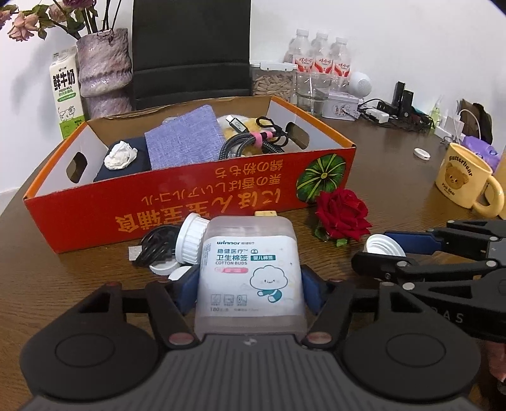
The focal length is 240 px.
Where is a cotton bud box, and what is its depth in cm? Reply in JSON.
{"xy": [250, 269], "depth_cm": 13.0}
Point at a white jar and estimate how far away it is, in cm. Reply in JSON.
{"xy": [191, 242], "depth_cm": 16.3}
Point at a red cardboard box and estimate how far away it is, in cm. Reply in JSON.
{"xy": [177, 205], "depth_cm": 19.5}
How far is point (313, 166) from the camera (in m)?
0.216
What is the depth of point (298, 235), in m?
0.221
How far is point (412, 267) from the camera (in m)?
0.118
